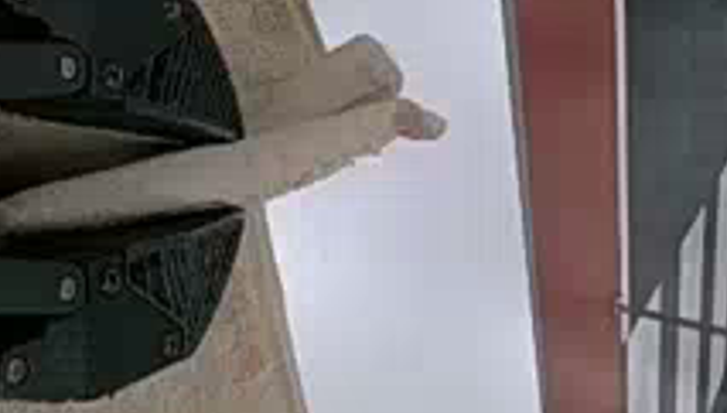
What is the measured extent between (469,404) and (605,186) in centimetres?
292.1

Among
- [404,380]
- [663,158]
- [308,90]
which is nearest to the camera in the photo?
[308,90]

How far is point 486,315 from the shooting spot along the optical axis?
498 mm

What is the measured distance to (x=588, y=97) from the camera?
292.5 cm

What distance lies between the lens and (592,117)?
9.767 feet

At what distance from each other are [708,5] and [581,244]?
1.933 metres

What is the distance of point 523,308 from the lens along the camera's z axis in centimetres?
54.5

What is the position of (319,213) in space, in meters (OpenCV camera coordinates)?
(-0.019, 0.003, 0.351)

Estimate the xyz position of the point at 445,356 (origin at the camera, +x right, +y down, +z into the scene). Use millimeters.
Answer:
(53, 94, 467)

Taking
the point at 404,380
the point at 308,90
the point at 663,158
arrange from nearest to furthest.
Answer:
the point at 308,90 → the point at 404,380 → the point at 663,158

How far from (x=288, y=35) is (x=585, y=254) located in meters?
3.057

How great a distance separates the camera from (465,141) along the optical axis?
1.450 feet

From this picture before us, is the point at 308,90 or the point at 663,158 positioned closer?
the point at 308,90

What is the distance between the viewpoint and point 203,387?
30.9 cm

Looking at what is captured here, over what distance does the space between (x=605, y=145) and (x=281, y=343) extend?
3028mm

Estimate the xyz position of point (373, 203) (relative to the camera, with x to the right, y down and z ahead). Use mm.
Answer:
(7, -2, 382)

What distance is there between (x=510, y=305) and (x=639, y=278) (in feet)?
11.605

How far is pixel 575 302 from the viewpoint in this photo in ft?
10.460

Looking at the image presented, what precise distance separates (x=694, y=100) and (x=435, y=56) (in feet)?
13.727

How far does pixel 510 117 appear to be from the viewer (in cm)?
48.3

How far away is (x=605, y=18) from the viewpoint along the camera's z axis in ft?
9.479

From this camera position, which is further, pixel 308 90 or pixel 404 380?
pixel 404 380
